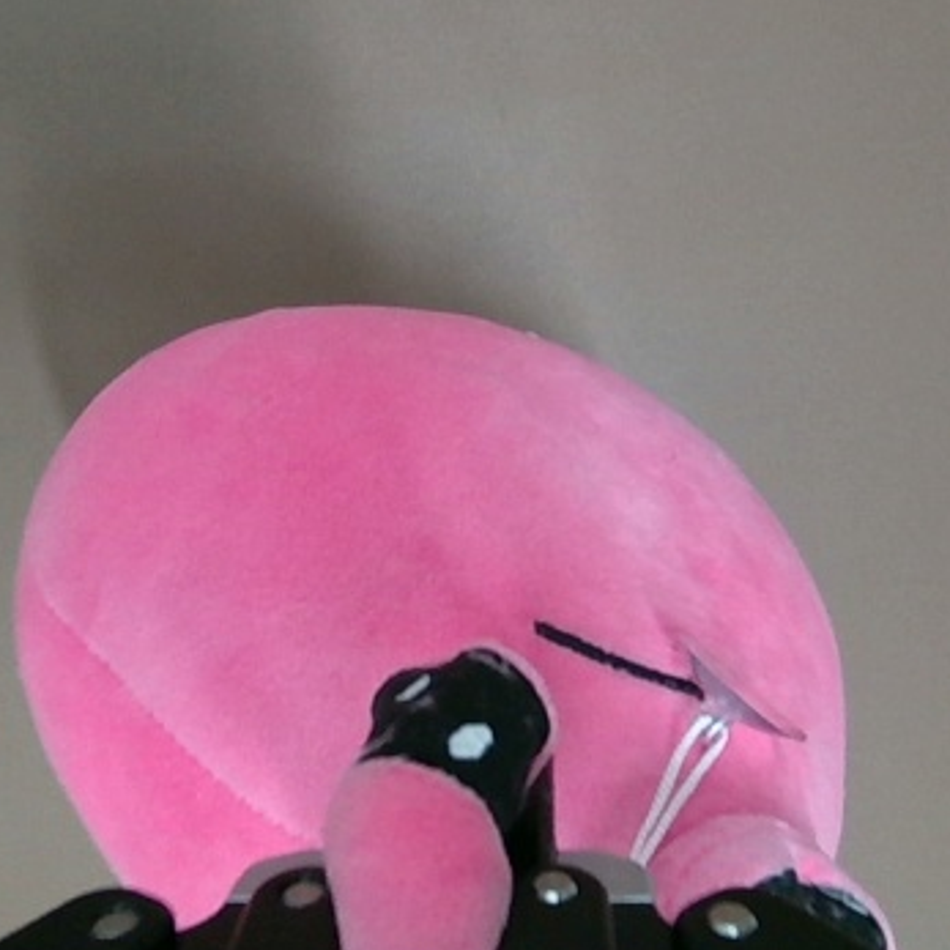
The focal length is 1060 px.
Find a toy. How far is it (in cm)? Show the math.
Location: (316, 505)
Edges: (67, 783), (799, 554)
Size in pixels = sqrt((799 - 67)^2 + (783 - 554)^2) = 767 px
Physical size ≈ 14.7 cm
Depth = focal length * physical size / size in pixels = 1060 * 14.7 / 767 = 20.3 cm
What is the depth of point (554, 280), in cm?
38.5
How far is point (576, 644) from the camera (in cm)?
17.9
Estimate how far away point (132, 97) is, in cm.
35.6
